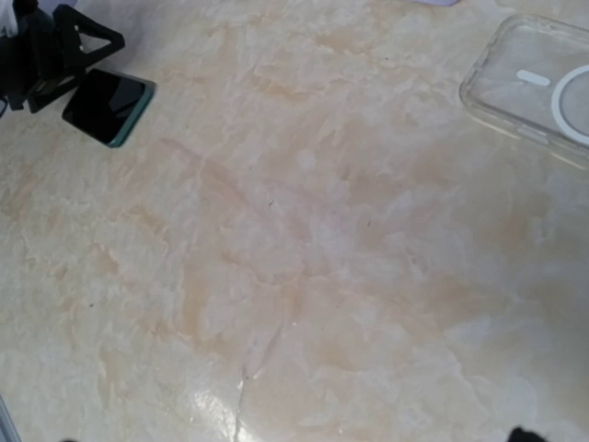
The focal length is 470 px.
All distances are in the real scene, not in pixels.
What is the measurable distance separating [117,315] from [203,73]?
0.726 ft

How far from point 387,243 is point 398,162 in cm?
5.1

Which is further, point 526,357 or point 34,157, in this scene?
point 34,157

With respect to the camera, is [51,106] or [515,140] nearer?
[515,140]

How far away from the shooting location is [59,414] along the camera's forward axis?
34.9 cm

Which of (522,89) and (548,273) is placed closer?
(548,273)

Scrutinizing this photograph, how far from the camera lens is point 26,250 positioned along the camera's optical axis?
0.460 meters

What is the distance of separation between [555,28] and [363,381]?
0.238 metres

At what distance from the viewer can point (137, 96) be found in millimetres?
439

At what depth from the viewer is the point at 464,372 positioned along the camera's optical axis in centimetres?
21.7

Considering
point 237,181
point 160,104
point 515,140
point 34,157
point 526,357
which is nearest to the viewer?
point 526,357

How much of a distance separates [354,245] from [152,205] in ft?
0.606

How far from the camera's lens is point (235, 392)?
0.908ft

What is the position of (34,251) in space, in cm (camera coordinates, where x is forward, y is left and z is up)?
(45.0, 26.5, -3.2)

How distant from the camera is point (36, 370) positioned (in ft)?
1.260

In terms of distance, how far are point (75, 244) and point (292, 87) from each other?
24.5 cm

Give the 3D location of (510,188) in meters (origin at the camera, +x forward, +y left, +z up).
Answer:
(0.237, -0.117, 0.018)

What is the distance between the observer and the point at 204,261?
32.5cm

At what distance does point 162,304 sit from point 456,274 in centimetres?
20.6

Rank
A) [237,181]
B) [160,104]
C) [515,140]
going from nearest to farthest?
[515,140] < [237,181] < [160,104]

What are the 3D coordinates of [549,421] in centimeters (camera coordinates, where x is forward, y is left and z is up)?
(18.9, -11.9, -9.1)

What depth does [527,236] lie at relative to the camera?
0.224 m

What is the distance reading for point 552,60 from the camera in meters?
0.247
